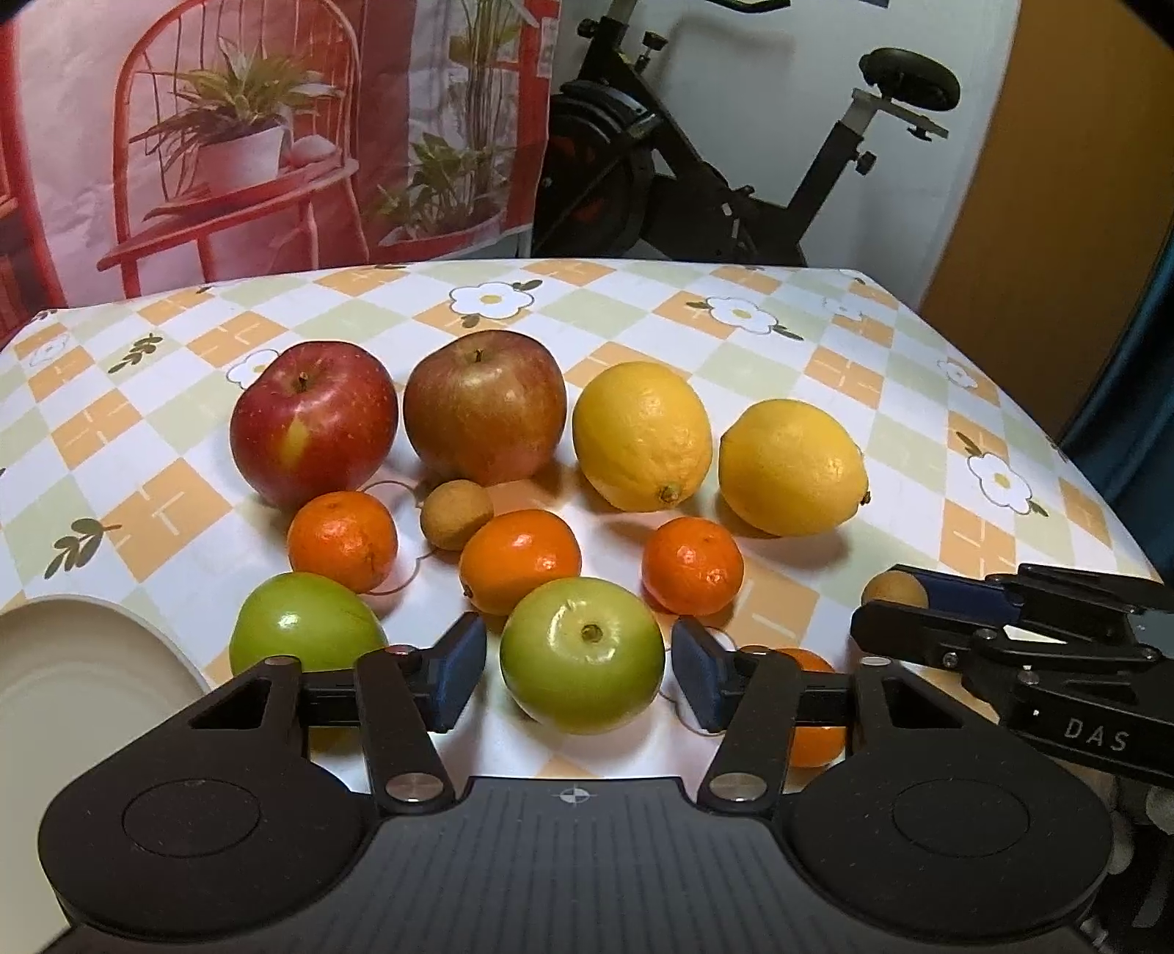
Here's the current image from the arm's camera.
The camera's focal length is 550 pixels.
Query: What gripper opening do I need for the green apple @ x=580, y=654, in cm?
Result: 4.3
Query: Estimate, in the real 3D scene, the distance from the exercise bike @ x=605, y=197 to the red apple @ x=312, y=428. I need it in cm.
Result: 121.9
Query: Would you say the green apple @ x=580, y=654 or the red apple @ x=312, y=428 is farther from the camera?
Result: red apple
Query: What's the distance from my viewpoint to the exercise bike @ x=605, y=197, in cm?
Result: 116.8
